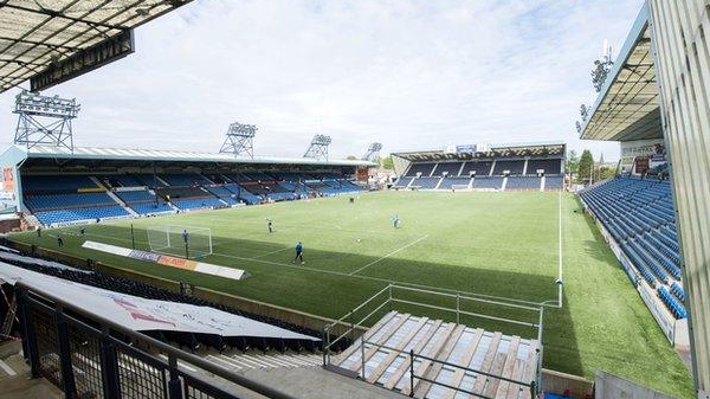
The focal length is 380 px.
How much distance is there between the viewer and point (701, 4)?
400 cm

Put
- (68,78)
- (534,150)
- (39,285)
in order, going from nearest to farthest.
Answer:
(39,285)
(68,78)
(534,150)

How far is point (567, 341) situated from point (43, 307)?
1201 cm

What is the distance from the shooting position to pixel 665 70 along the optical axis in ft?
19.4

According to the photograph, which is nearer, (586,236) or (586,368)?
(586,368)

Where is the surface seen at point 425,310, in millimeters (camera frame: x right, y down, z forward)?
(2465, 3902, 13204)

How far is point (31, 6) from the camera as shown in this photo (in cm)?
906

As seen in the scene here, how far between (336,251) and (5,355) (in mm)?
18773

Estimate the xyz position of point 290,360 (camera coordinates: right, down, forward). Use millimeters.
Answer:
(-1413, 3523, 8213)

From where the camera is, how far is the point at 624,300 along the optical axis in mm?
13775

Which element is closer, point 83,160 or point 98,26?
point 98,26

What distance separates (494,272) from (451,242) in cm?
735

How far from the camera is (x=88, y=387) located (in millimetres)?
4007

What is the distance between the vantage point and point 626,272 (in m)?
16.9

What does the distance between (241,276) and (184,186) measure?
4585 cm

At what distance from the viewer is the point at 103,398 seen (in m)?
3.85

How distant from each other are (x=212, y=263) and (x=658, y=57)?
21.0 m

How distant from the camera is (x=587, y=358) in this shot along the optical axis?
992cm

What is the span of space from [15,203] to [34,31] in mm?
40600

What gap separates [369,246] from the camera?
24.3m

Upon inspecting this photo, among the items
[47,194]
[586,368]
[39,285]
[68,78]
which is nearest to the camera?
[39,285]

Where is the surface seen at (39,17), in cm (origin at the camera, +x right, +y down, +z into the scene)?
(-816, -471, 965)

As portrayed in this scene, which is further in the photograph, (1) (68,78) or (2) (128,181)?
(2) (128,181)
